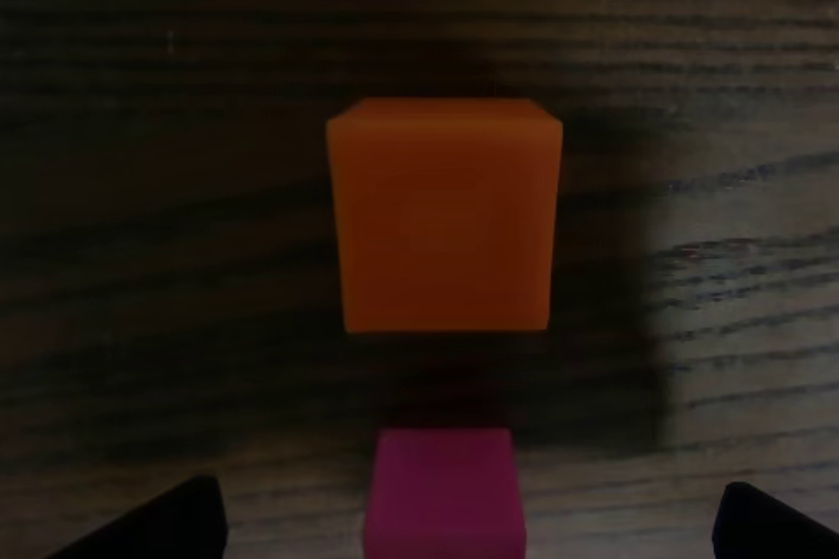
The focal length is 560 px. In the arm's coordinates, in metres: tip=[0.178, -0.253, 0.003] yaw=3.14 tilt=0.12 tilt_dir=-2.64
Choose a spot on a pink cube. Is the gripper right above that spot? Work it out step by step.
Pink cube: pixel (446, 525)
Spot straight below the gripper: (464, 515)
Error right in the picture ≈ -0.003 m
Error up in the picture ≈ 0.007 m
Picture right, in the arm's axes = (cos(yaw), sin(yaw)) = (cos(3.14), sin(3.14)) = (-1.000, 0.002)
Picture up, in the arm's axes = (-sin(yaw), cos(yaw)) = (-0.002, -1.000)
Move = error right · picture right + error up · picture up = -0.003 · (-1.000, 0.002) + 0.007 · (-0.002, -1.000) = (0.003, -0.007) m
Target = tip + move = (0.178, -0.253) + (0.003, -0.007) = (0.181, -0.260) m
Length of the move = √(0.003² + (-0.007)²) = 0.008 m
Lined up (within 0.02 m)? 0.008 < 0.02, so yes
